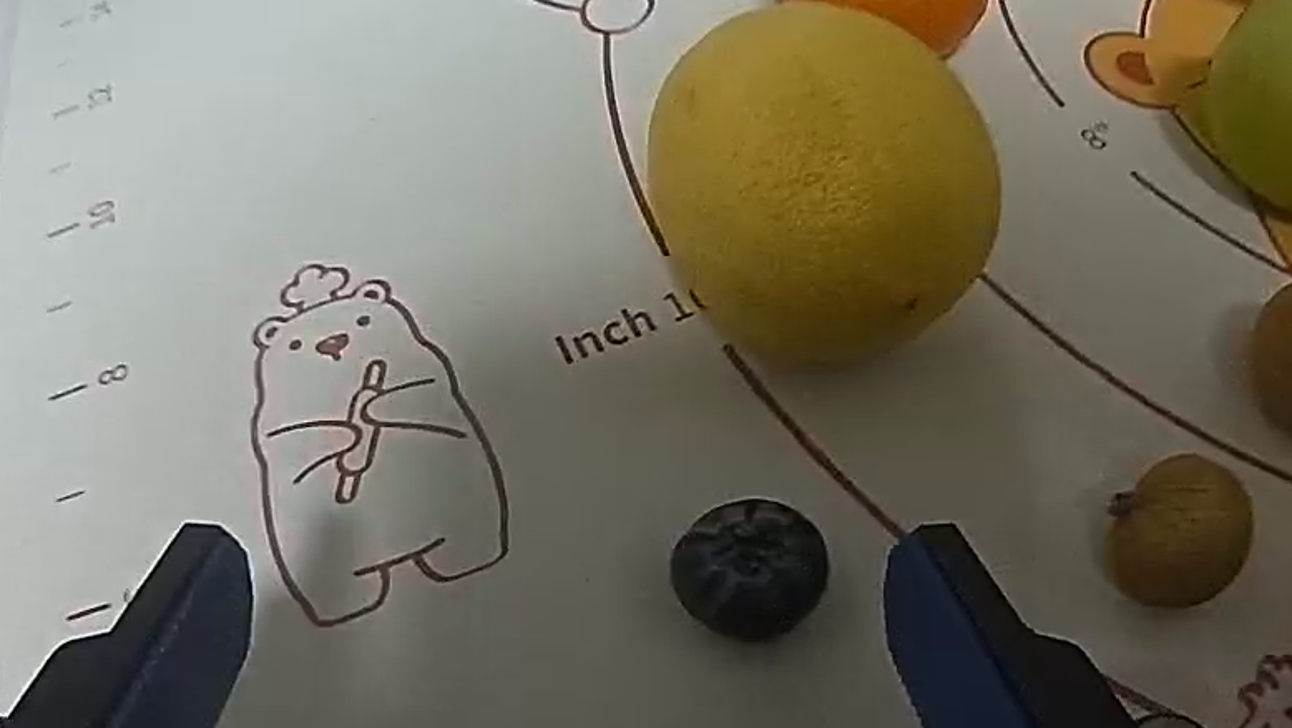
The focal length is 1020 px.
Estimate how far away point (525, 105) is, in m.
0.225
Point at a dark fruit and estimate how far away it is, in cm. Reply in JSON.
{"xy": [748, 567], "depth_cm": 13.3}
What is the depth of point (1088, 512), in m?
0.144
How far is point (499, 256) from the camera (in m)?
0.195
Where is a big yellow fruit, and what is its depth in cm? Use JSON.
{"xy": [822, 178], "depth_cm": 13.4}
